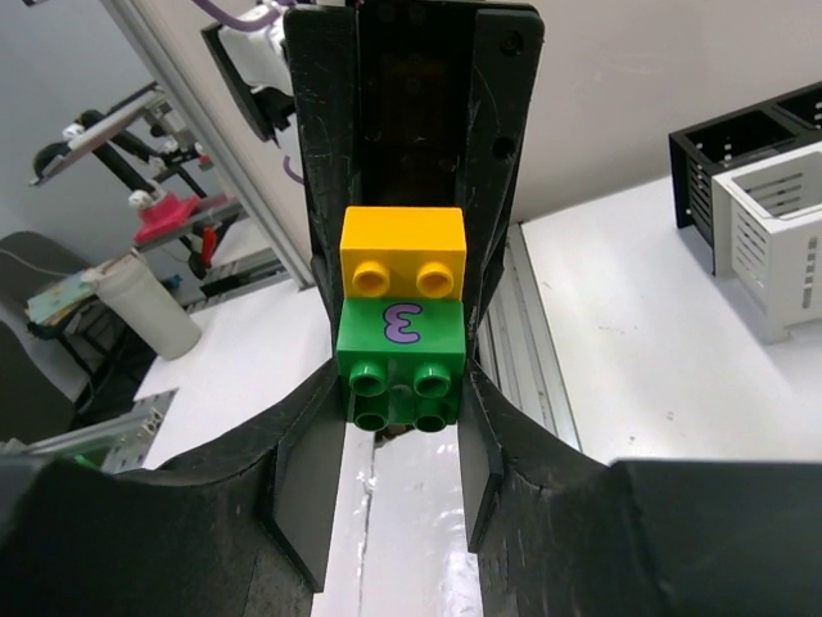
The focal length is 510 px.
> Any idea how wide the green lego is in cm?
3.2 cm
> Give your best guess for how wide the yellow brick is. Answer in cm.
3.1 cm
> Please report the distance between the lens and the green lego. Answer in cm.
12.6 cm
